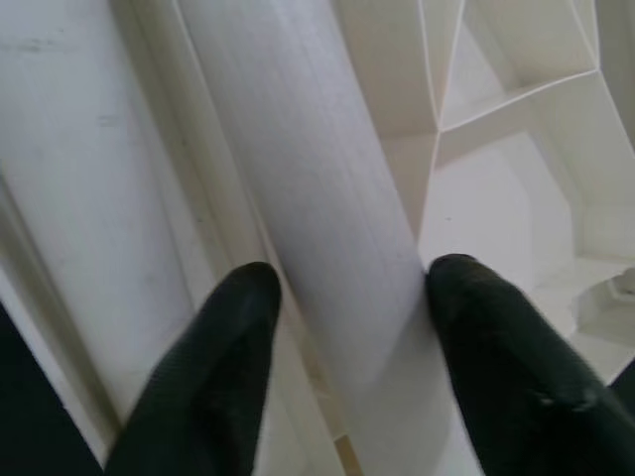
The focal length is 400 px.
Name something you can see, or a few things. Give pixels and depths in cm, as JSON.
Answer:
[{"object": "white table leg", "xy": [297, 178], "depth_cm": 8.4}]

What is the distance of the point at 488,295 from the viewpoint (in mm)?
74

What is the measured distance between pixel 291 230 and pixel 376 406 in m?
0.045

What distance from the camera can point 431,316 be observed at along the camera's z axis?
9.1 centimetres

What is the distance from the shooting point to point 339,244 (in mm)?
86

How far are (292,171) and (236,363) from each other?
3.9 centimetres

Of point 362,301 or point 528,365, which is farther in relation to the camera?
point 362,301

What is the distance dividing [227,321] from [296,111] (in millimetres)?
43

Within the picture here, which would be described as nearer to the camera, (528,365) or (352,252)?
(528,365)

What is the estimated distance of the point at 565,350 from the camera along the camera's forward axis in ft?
0.203

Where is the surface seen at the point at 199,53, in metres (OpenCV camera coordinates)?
(-0.025, -0.038, 0.086)

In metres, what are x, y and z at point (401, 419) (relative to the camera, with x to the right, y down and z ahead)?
(0.020, 0.043, 0.092)

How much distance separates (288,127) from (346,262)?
31 millimetres

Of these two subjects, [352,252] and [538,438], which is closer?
[538,438]

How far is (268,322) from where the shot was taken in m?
0.084

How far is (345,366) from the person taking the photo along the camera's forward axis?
0.093m

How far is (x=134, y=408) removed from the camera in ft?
0.202

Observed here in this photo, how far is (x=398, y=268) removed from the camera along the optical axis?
8.8 cm
